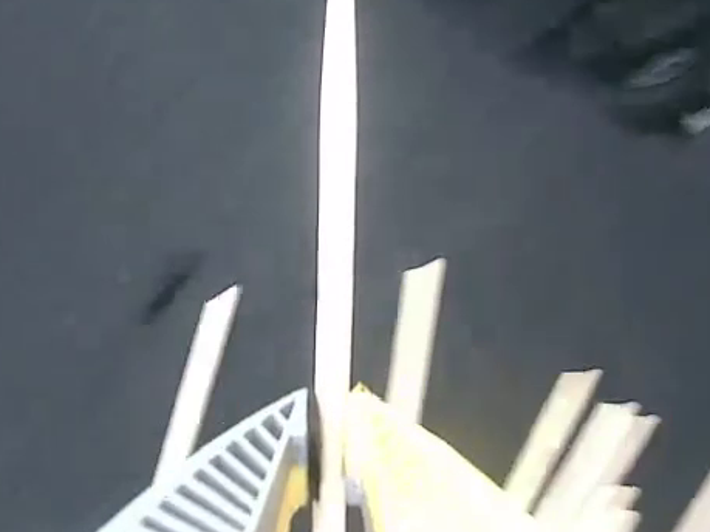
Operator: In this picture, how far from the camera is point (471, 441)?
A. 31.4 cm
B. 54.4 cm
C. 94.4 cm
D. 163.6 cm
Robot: A.
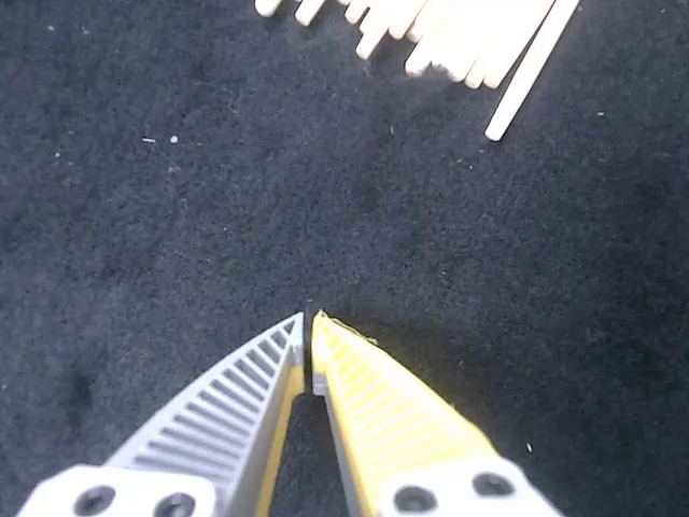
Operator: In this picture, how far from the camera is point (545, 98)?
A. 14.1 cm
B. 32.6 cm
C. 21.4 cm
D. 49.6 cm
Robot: A.
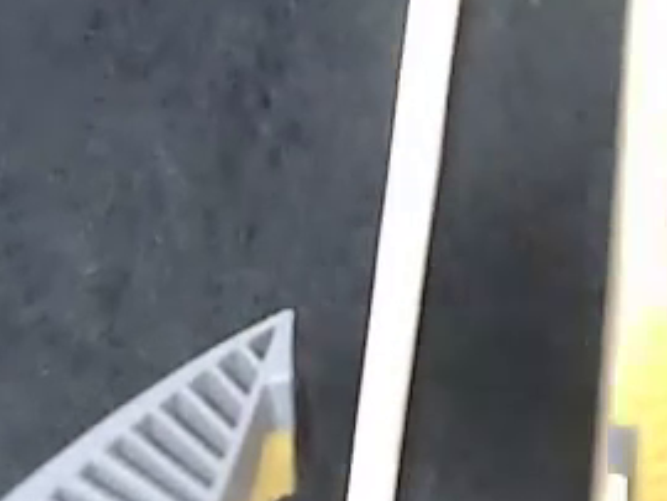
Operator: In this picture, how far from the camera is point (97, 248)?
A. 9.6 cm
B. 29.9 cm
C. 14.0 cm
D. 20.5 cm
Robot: C.
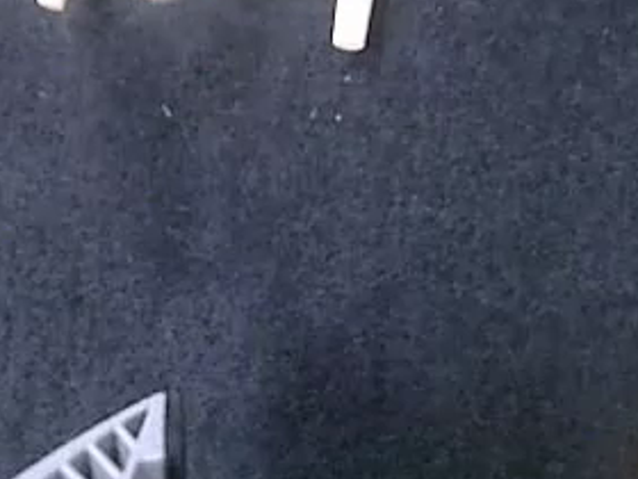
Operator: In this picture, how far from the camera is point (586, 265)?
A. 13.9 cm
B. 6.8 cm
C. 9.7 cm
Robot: A.
